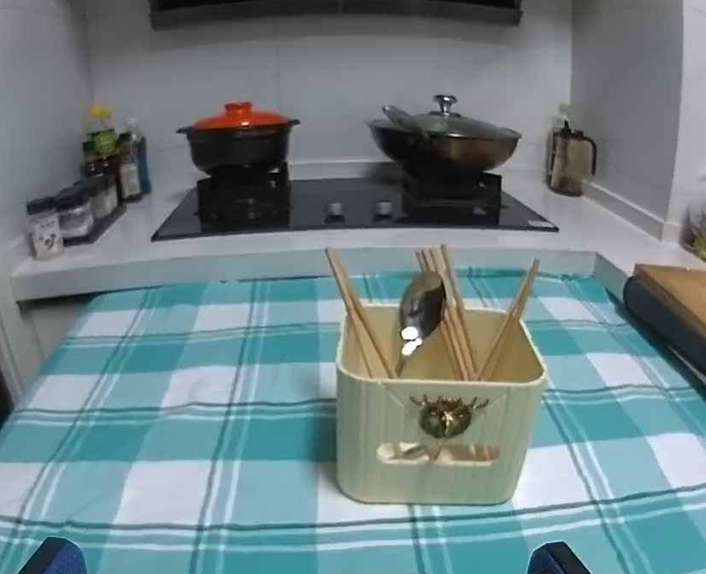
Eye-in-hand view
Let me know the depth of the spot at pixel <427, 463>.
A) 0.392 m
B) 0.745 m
A
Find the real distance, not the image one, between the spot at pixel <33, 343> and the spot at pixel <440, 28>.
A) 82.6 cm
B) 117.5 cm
B
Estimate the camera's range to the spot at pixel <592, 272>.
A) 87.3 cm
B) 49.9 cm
A
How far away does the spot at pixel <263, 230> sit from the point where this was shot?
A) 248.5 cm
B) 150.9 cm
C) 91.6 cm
C
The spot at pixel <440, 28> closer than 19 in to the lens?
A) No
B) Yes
A
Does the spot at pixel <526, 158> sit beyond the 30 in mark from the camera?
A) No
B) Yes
B
